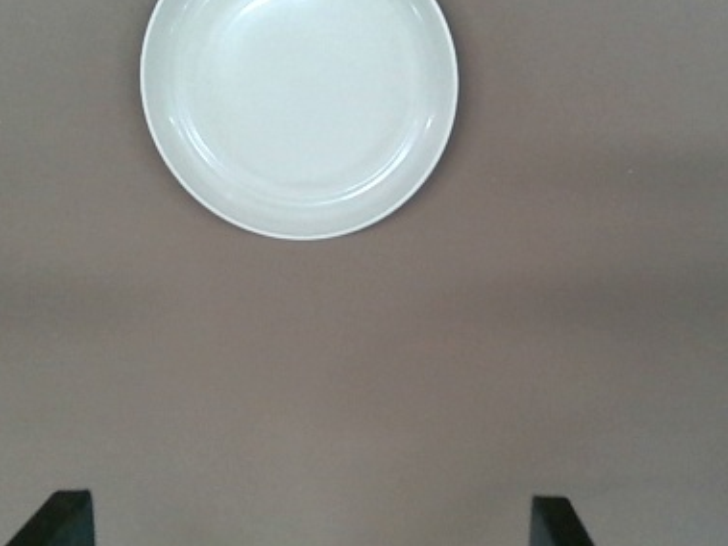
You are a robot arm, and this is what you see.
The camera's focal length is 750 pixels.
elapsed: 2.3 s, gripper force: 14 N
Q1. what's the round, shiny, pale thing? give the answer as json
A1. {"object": "plate"}

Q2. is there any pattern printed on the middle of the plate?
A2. no, the middle of the plate looks plain.

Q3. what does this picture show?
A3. a pale round plate sits on a plain brownish-grey surface, with two dark gripper tips poking in at the bottom edge.

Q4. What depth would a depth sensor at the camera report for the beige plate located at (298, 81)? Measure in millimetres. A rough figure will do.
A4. 477 millimetres

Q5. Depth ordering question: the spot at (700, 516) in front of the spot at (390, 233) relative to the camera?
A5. No

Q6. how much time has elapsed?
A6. 2.3 seconds have elapsed.

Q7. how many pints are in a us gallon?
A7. 8 pints

